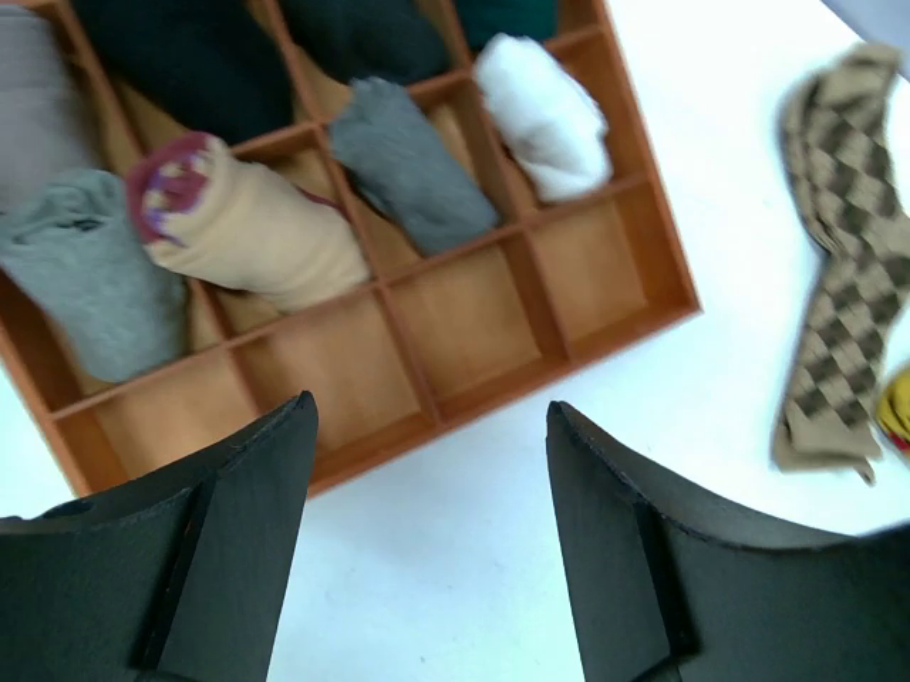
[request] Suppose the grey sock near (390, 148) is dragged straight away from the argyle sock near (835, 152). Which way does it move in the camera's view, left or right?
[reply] Left.
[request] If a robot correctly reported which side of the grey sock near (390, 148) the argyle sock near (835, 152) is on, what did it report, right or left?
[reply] Right.
